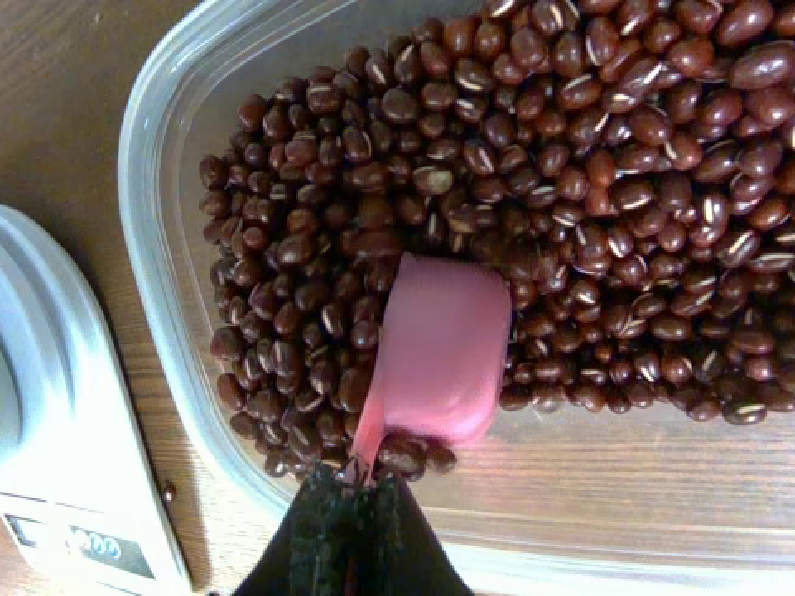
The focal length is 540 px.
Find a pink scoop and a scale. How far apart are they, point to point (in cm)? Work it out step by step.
Pink scoop: at (444, 330), depth ≈ 10.8 cm
Scale: at (73, 489), depth ≈ 27.6 cm
Gap across the image ≈ 19.1 cm
Depth gap = 27.6 - 10.8 = 16.8 cm
Distance = sqrt(gap across the image^2 + depth gap^2) = sqrt(19.1^2 + 16.8^2) = 25.4 cm
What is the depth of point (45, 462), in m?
0.262
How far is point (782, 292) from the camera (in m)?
0.103
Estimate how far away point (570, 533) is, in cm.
16.8
